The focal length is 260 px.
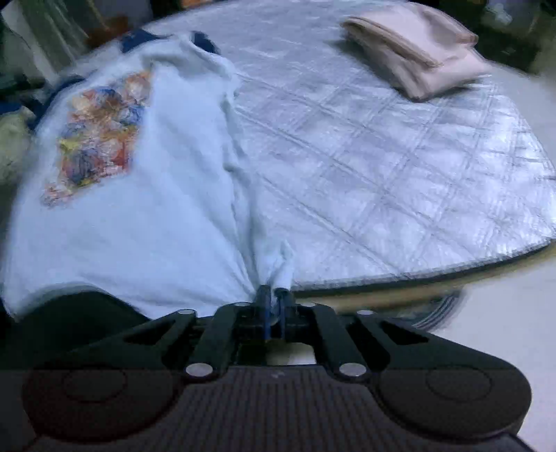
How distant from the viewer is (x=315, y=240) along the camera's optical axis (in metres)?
0.182

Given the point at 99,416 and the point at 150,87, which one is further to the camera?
the point at 150,87

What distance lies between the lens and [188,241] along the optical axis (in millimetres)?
176

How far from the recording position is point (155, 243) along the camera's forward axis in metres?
0.178

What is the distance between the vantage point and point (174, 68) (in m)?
0.282

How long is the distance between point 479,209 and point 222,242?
0.699ft

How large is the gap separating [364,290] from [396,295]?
0.023m

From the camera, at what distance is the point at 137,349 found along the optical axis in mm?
58

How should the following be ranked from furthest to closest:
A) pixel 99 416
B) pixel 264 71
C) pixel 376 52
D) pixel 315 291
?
1. pixel 264 71
2. pixel 376 52
3. pixel 315 291
4. pixel 99 416

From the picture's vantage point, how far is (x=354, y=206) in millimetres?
188

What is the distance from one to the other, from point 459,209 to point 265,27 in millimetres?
398

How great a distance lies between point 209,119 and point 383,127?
0.173 m

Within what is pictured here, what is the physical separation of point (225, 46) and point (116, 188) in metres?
0.271

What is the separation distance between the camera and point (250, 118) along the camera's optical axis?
23.9 cm

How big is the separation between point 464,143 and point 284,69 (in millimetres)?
221

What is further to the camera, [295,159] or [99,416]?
[295,159]

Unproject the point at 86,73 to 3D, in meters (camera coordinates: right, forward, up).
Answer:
(-0.457, 0.408, 0.378)

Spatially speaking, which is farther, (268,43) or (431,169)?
(268,43)

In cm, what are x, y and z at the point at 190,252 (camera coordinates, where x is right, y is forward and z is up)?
(-5.9, 17.2, -1.5)

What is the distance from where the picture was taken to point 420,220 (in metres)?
0.176

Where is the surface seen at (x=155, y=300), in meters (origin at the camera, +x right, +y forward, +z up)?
(-0.082, 0.159, -0.048)

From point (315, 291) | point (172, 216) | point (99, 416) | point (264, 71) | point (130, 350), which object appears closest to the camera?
point (99, 416)

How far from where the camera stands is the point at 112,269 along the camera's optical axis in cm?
17.0
